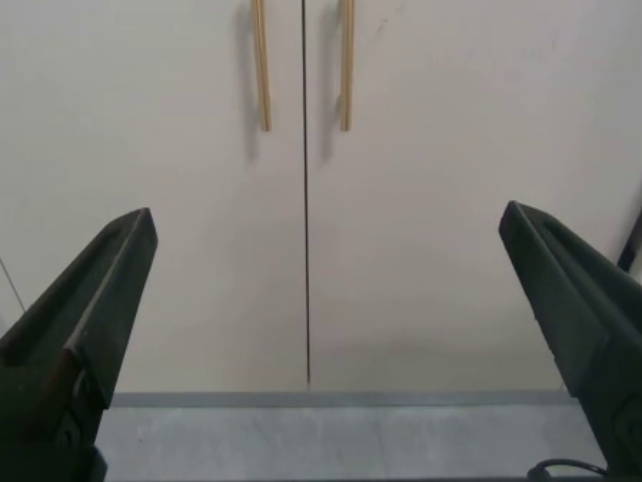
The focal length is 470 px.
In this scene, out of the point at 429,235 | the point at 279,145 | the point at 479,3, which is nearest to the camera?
the point at 479,3

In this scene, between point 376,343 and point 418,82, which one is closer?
point 418,82

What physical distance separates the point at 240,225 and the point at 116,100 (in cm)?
20.3

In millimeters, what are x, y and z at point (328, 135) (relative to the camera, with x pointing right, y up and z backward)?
(8, 119, -525)

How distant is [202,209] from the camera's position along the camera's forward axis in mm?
573

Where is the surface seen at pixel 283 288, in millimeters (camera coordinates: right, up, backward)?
(-51, -66, -651)

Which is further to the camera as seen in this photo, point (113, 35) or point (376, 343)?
point (376, 343)

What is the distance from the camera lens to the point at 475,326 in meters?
0.706

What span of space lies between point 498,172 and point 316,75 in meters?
0.244

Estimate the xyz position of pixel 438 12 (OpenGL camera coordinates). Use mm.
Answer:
(114, 223, -456)

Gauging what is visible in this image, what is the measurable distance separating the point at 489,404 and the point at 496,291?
29.8 cm

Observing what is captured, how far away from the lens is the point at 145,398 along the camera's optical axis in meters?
0.824

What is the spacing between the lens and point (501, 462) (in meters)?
0.780

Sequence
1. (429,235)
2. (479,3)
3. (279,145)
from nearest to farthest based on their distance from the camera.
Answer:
1. (479,3)
2. (279,145)
3. (429,235)

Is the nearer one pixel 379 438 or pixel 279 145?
pixel 279 145

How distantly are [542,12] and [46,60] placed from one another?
50.2cm

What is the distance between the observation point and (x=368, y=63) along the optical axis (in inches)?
18.96

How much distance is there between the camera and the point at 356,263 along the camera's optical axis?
2.068 feet

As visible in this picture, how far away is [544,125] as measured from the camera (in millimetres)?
527

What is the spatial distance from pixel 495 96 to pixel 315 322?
15.15 inches

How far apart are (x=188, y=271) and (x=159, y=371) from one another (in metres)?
0.224

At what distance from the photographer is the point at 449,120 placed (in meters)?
0.520

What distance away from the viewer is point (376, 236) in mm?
605
